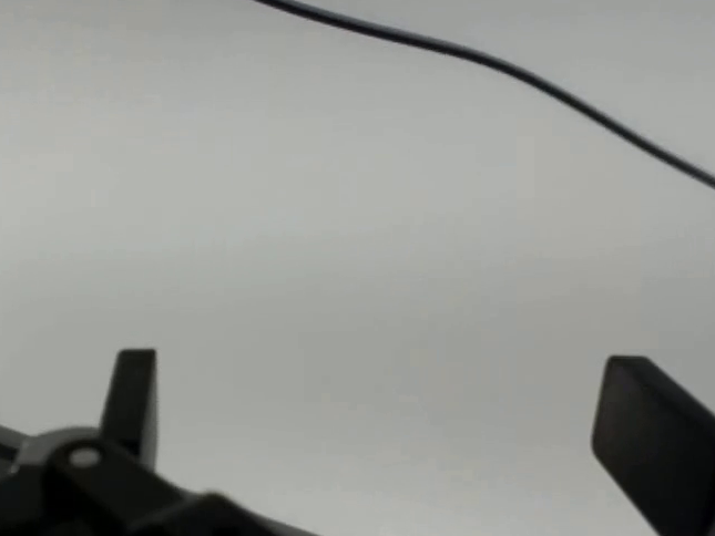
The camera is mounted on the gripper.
Q: Is the spot at pixel (578, 512) at less than 130 cm from the camera?
A: yes
Q: By how much does the camera's distance to the spot at pixel (345, 418) exceed its distance to the spot at pixel (59, 203)? Use centimeters. Use a full sentence.
A: The difference in camera distance, the spot at pixel (345, 418) minus the spot at pixel (59, 203), is 9.7 cm.
Q: what is distance of the spot at pixel (513, 379) to the camera
Use centimeters. Use a full sentence.
A: The spot at pixel (513, 379) has a depth from the camera of 49.6 cm.
Q: camera distance: the spot at pixel (494, 333) less than the spot at pixel (138, 263)?
A: no
